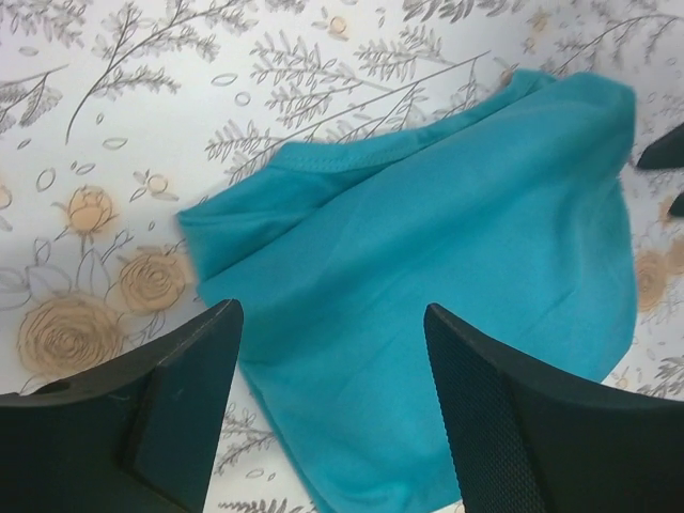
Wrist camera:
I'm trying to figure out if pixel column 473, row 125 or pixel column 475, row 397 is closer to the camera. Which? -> pixel column 475, row 397
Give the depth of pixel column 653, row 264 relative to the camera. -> roughly 30.6 cm
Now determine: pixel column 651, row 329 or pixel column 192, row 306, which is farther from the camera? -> pixel column 651, row 329
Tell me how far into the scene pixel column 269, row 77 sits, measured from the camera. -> roughly 19.7 cm
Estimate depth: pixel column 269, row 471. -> roughly 21.5 cm
